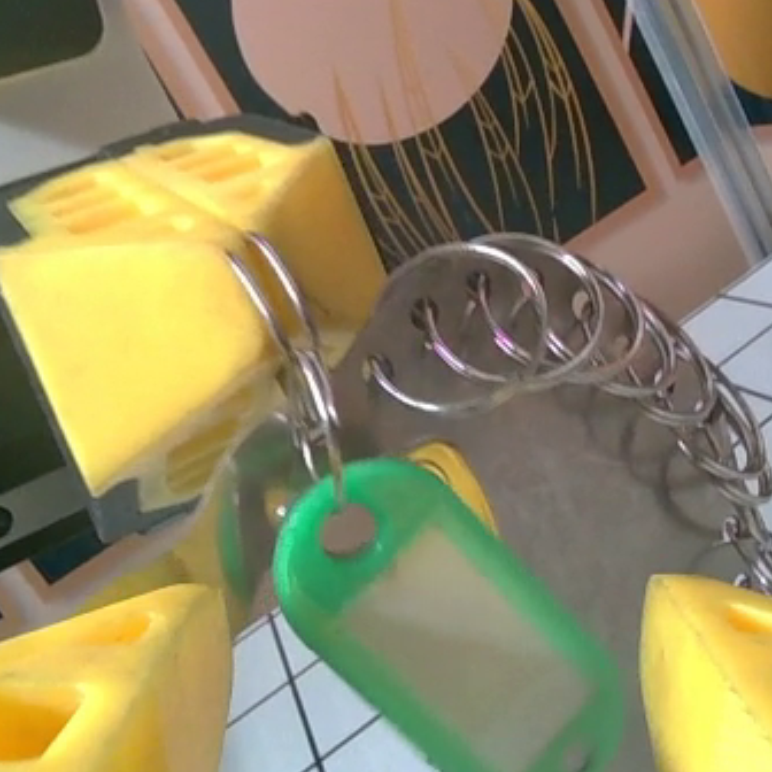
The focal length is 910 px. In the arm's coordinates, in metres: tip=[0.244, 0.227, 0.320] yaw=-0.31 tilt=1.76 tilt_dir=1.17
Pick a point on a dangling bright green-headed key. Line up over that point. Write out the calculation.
Dangling bright green-headed key: at (451, 635)
Where the gripper would land: (449, 650)
Error right in the image ≈ -0.001 m
Error up in the image ≈ 0.005 m
Image right, in the arm's axes = (cos(yaw), sin(yaw)) = (cos(-0.31), sin(-0.31)) = (0.952, -0.305)
Image up, in the arm's axes = (-sin(yaw), cos(yaw)) = (0.305, 0.952)
Move = error right × image right + error up × image up = -0.001 × (0.952, -0.305) + 0.005 × (0.305, 0.952) = (0.001, 0.005) m
New position = tip + move = (0.244, 0.227) + (0.001, 0.005) = (0.245, 0.232) m
Length of the move = √(0.001² + 0.005²) = 0.005 m
Lined up before moving (within 0.02 m)? 0.005 < 0.02, so yes
